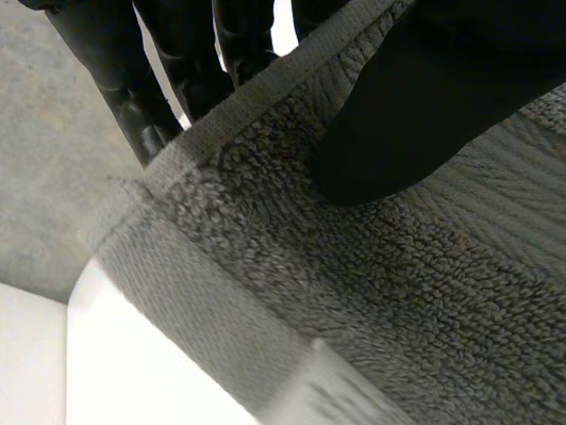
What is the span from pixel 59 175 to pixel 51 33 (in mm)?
198

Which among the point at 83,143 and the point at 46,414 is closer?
the point at 46,414

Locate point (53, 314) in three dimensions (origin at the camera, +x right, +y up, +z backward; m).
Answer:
(-0.343, -0.154, -0.639)

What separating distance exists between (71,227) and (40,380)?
0.815 feet

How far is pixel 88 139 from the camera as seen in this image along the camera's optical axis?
2.111 feet

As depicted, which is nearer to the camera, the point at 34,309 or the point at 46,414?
the point at 46,414

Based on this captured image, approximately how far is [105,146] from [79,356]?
0.310m

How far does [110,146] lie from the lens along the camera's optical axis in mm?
659

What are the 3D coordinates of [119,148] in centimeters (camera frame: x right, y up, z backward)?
(-25.5, 10.0, -66.6)

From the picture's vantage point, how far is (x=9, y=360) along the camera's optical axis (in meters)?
0.504

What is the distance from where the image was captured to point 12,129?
0.600 m

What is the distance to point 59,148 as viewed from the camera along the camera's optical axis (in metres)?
0.631

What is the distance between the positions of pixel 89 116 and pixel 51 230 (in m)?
0.186

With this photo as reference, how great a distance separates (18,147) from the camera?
610 mm

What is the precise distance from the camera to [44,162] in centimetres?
62.8

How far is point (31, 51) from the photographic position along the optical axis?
582 mm

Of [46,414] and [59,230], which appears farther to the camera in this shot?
[59,230]

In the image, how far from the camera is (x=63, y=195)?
2.138 feet

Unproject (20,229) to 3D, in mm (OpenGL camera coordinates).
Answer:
(-392, -26, -642)

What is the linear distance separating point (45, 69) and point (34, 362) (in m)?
0.390

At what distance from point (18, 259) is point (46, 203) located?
0.316 feet
